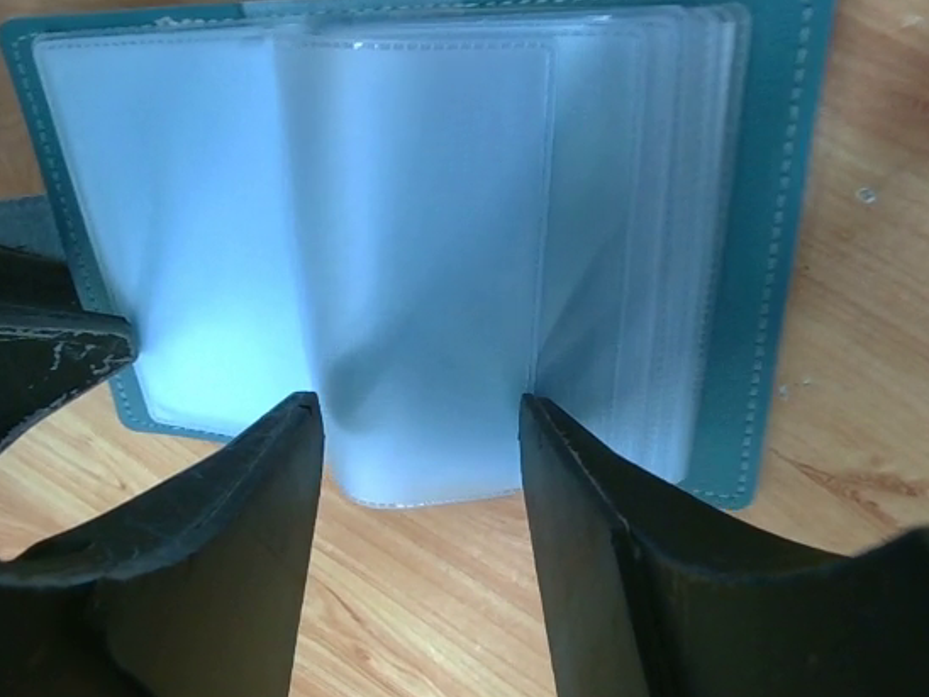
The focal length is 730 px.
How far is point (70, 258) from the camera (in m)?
0.170
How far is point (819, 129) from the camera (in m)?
0.122
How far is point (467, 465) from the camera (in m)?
0.155
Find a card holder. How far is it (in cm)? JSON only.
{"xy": [400, 234], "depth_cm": 13.4}
